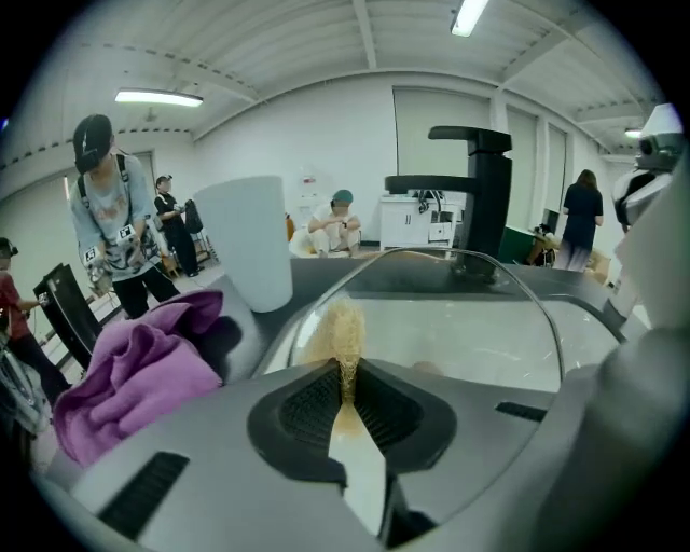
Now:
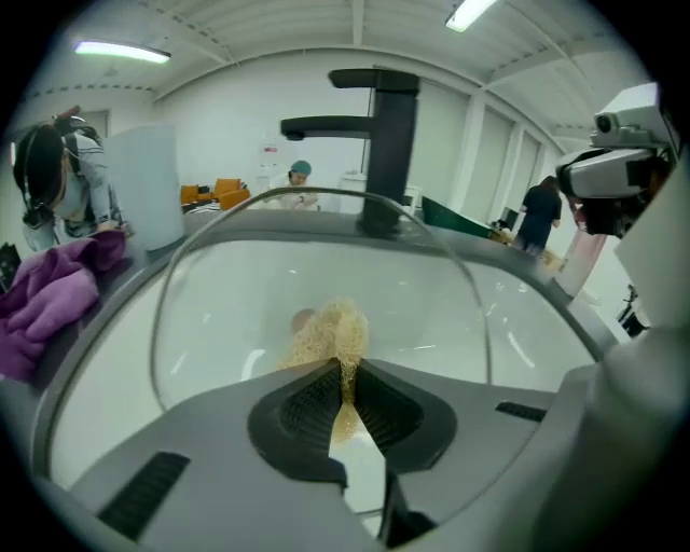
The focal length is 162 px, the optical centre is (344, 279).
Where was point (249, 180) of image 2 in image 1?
[292, 210]
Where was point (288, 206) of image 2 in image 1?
[334, 235]
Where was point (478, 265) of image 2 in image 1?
[553, 303]
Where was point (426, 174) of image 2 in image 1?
hidden
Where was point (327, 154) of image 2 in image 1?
[363, 180]
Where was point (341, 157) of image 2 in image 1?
[376, 181]
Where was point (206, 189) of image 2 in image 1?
hidden
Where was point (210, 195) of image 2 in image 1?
hidden
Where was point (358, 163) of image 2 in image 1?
hidden
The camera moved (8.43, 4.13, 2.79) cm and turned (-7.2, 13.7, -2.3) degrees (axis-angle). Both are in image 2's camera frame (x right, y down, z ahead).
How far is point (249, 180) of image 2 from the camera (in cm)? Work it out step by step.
In image 1: (292, 210)
Lens distortion: too large to triangulate
Depth ≈ 218.7 cm
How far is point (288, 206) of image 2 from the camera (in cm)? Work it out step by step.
In image 1: (334, 235)
Lens distortion: small
Without the rotation = (334, 235) rotated by (7.2, -13.7, 2.3) degrees = (295, 208)
Shift in x = 295 − 288 = 7 px, too small to triangulate
Depth ≈ 159.6 cm
